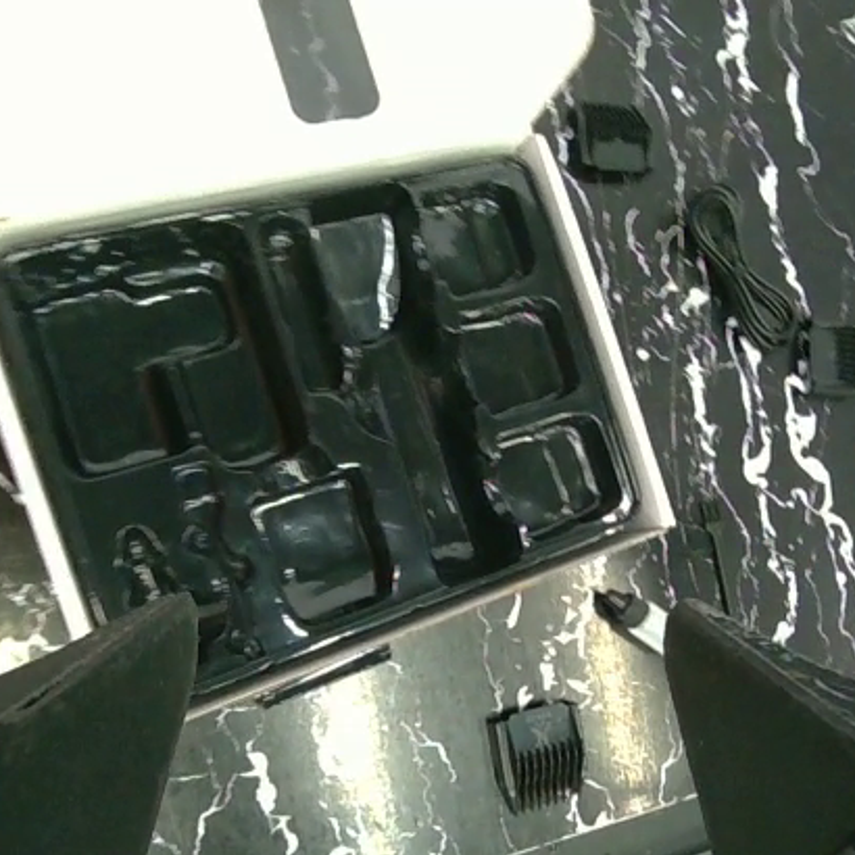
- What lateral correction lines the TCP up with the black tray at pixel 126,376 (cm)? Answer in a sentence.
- Measured left/right from the fingertips, the black tray at pixel 126,376 sits 14.3 centimetres left.
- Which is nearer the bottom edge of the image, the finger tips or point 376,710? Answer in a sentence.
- Point 376,710 is nearer the bottom of the image than the finger tips.
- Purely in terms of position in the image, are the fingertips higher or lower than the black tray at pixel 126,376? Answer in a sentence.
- The fingertips are lower in the image.
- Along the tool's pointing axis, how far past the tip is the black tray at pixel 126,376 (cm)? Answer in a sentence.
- To be level with the black tray at pixel 126,376, the gripper must still advance 20.4 centimetres.
